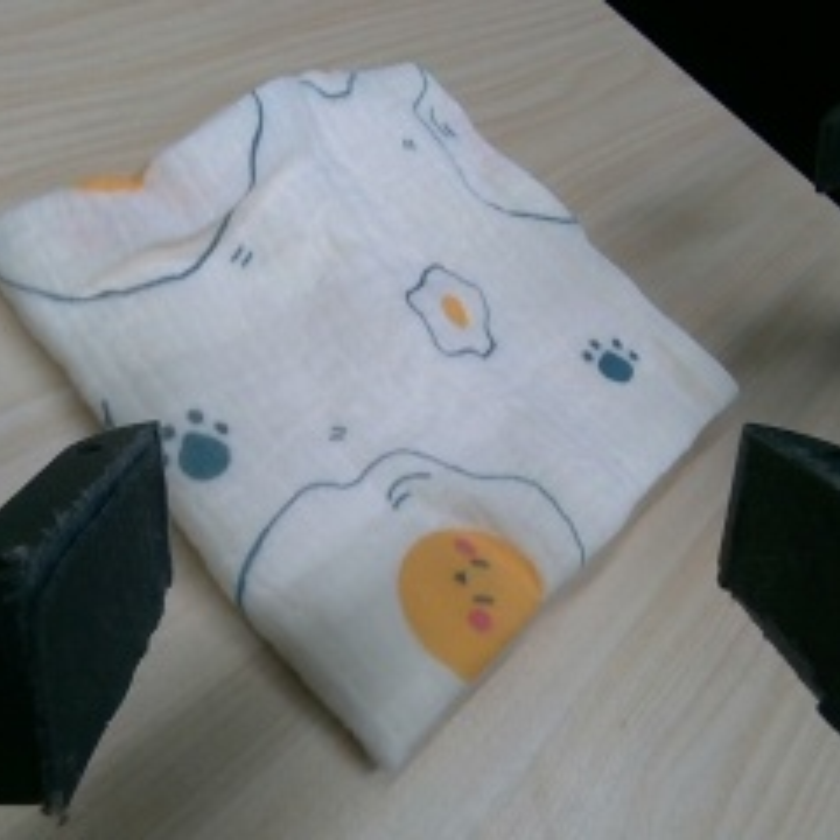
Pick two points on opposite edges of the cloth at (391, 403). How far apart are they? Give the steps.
Physical span ≈ 13.4 cm
Edge pixels: (154, 161), (565, 582)
Apparent span = √((565 − 154)² + (582 − 161)²) = 588 px
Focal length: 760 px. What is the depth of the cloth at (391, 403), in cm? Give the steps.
Depth = focal length × physical span / apparent span = 760 × 13.4 / 588 = 17.3 cm
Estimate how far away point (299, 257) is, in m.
0.19
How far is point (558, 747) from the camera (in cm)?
16.0
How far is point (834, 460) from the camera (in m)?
0.08
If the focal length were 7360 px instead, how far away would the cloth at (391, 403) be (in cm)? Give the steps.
Depth = focal length × physical span / apparent span = 7360 × 13.4 / 588 = 167.7 cm
